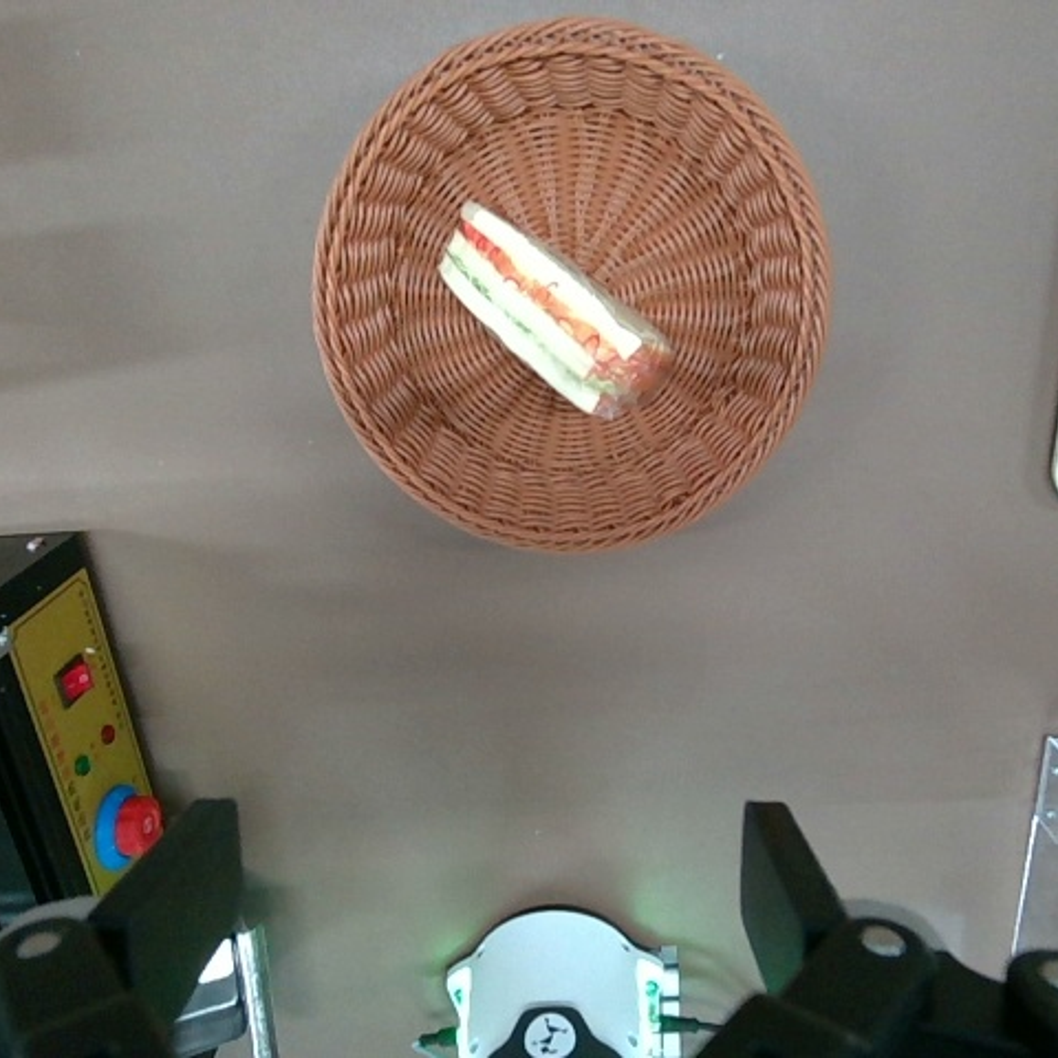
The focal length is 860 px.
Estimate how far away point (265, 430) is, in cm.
56.6
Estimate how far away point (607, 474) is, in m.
0.56
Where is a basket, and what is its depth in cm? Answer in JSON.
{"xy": [607, 137], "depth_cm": 48.8}
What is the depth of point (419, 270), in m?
0.52
